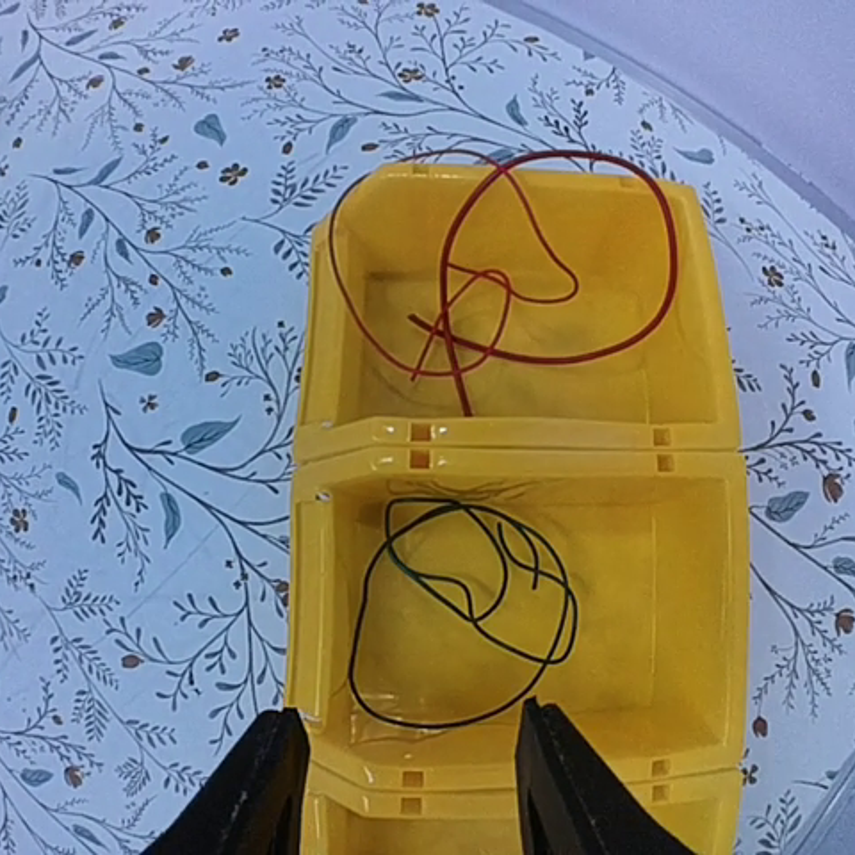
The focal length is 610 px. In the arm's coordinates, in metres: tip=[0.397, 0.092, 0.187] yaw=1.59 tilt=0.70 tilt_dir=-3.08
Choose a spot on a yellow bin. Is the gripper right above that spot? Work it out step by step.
Yellow bin: at (688, 800)
Where the gripper would land: (418, 640)
Gap right in the picture ≈ 0.097 m
Gap up in the picture ≈ -0.062 m
Picture right, in the arm's axes = (cos(yaw), sin(yaw)) = (cos(1.59), sin(1.59)) = (-0.019, 1.000)
Picture up, in the arm's axes = (-sin(yaw), cos(yaw)) = (-1.000, -0.019)
Move = gap right * picture right + gap up * picture up = 0.097 * (-0.019, 1.000) + (-0.062) * (-1.000, -0.019) = (0.060, 0.098) m
Target = tip + move = (0.397, 0.092) + (0.060, 0.098) = (0.457, 0.190) m
Distance to move = sqrt(0.060^2 + 0.098^2) = 0.115 m
Lined up (within 0.02 m)? 0.115 >= 0.02, so no
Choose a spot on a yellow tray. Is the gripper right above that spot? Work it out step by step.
Yellow tray: at (659, 392)
Where the gripper would land: (418, 640)
Gap right in the picture ≈ 0.116 m
Gap up in the picture ≈ 0.107 m
Picture right, in the arm's axes = (cos(yaw), sin(yaw)) = (cos(1.59), sin(1.59)) = (-0.019, 1.000)
Picture up, in the arm's axes = (-sin(yaw), cos(yaw)) = (-1.000, -0.019)
Move = gap right * picture right + gap up * picture up = 0.116 * (-0.019, 1.000) + 0.107 * (-1.000, -0.019) = (-0.109, 0.114) m
Target = tip + move = (0.397, 0.092) + (-0.109, 0.114) = (0.288, 0.206) m
Distance to move = sqrt((-0.109)^2 + 0.114^2) = 0.158 m
Lined up (within 0.02 m)? 0.158 >= 0.02, so no
